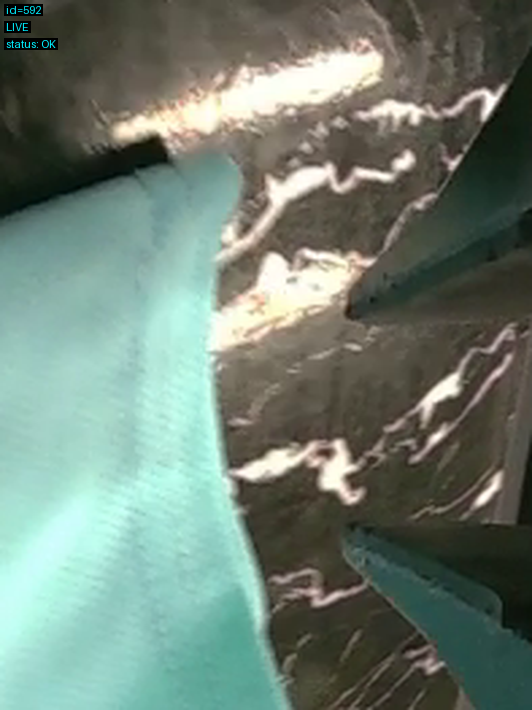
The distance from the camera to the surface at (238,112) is one hundred fifty-nine millimetres.
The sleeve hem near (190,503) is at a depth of one hundred seventy millimetres.
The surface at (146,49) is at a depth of one hundred forty-one millimetres.
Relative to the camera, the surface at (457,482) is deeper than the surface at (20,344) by one hundred thirty-two millimetres.
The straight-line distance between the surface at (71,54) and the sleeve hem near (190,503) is seventy-three millimetres.
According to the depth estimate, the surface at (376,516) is two hundred forty-three millimetres from the camera.
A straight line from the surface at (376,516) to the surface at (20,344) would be one hundred twenty-five millimetres long.
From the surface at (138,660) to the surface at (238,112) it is eighty-eight millimetres.
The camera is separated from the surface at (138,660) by one hundred seventy-one millimetres.
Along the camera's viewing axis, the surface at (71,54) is one hundred thirty-two millimetres out.
